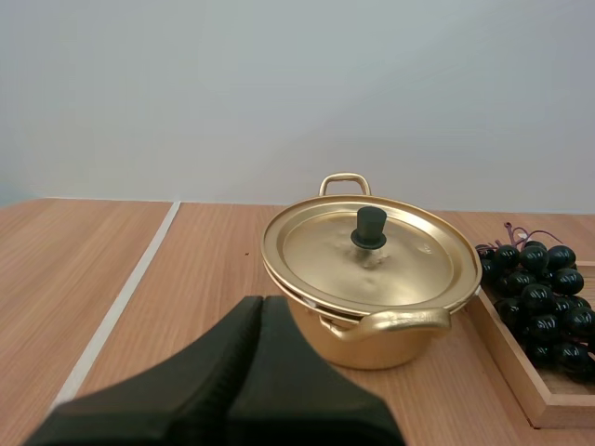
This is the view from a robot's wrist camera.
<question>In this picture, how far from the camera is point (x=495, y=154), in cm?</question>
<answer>around 46.6 cm</answer>
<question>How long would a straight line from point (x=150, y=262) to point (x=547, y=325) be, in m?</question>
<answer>around 0.355 m</answer>
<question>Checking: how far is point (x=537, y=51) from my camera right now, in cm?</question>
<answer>around 40.5 cm</answer>
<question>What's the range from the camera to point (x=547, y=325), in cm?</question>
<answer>around 25.5 cm</answer>
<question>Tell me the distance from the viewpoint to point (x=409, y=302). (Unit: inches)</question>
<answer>around 9.3 in</answer>
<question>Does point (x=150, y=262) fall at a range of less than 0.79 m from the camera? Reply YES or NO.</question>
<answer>YES</answer>
